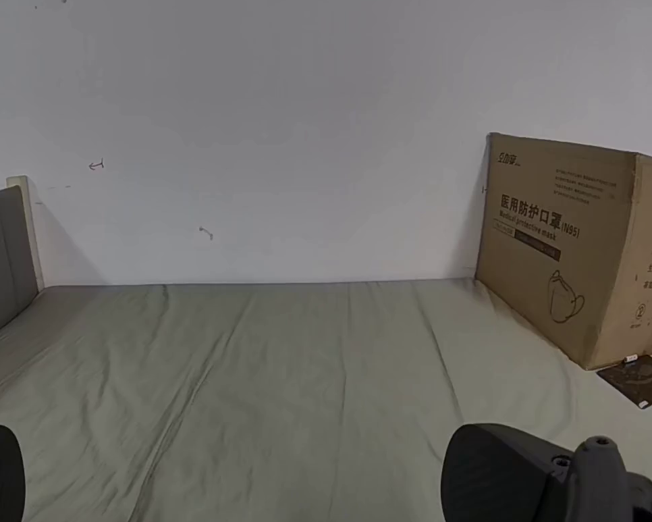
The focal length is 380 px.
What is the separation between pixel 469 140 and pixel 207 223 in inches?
34.50

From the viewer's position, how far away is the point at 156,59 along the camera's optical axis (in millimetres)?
914

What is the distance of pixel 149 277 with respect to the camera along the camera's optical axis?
43.92 inches

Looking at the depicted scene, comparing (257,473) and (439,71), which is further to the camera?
(439,71)

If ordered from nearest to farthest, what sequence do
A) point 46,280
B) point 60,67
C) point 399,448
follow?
point 399,448 < point 60,67 < point 46,280

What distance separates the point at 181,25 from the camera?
2.942ft

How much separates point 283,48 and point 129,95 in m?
0.464

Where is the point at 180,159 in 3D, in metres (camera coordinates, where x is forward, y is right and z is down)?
(1.025, -0.411, -0.298)

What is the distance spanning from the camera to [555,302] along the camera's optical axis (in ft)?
3.023

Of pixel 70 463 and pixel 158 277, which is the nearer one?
pixel 70 463

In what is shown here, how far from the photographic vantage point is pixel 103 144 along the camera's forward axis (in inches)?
37.72

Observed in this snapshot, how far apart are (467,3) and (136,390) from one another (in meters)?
1.394

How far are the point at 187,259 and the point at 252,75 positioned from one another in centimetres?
58.8

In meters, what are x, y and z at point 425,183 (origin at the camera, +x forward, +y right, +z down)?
(1.198, 0.323, -0.241)

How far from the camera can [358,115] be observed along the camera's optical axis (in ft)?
3.569

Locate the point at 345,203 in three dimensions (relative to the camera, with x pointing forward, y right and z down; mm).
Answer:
(1166, 63, -173)

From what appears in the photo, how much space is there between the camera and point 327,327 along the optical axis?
93.1cm

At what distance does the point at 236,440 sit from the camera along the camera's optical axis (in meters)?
0.552

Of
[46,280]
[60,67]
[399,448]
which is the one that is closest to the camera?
[399,448]

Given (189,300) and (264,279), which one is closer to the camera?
(189,300)

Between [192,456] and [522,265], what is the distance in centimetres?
100.2

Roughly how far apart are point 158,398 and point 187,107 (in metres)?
0.786

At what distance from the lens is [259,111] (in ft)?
3.372
